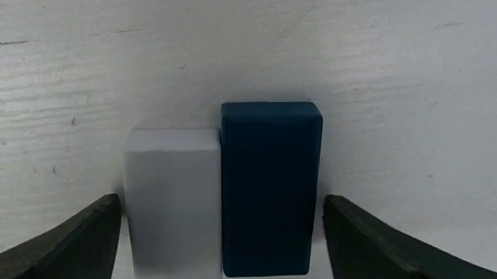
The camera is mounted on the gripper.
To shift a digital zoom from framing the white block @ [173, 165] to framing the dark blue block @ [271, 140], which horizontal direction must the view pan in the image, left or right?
right
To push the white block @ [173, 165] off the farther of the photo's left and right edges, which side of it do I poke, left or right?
left
